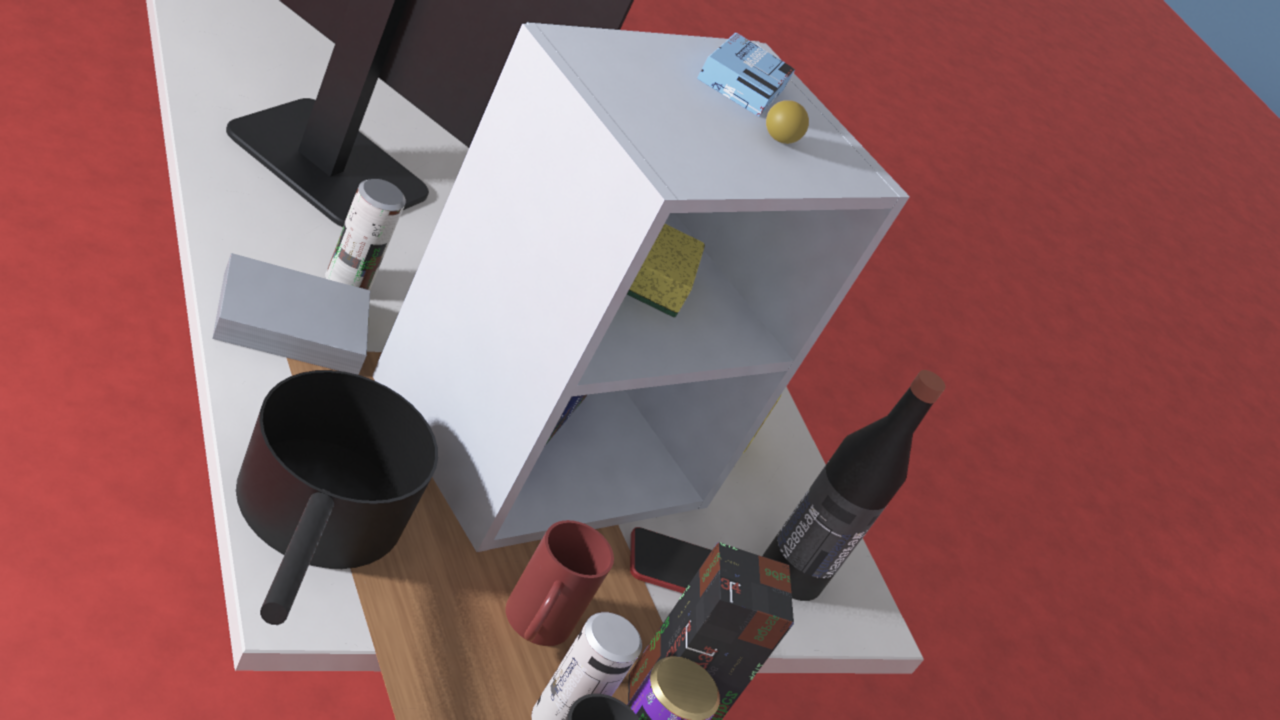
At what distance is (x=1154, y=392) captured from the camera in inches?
148.69

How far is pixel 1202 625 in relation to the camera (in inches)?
121.75

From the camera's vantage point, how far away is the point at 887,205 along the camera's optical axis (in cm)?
141.6

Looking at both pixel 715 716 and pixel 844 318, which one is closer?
pixel 715 716

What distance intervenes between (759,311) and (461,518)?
0.376m

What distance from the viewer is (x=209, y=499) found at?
2237mm

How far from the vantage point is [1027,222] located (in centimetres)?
422.3

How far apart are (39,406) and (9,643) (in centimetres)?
43.6

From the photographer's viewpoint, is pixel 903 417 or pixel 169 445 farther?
pixel 169 445

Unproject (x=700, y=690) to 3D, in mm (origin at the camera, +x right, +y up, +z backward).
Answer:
(52, -285, -1295)

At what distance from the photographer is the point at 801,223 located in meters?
1.515

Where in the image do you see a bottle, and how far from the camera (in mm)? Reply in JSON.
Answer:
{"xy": [851, 492], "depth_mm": 1534}

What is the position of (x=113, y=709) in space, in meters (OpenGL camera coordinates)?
(-0.672, -0.446, -1.915)

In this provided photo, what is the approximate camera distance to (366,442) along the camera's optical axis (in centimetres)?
149.5

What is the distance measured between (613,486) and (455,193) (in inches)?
14.55

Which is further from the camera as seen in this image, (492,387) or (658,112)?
(492,387)

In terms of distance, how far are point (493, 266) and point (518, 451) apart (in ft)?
0.579

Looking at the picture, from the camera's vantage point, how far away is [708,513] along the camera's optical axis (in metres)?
1.673

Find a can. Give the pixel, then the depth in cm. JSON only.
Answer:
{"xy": [591, 665], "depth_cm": 127.6}
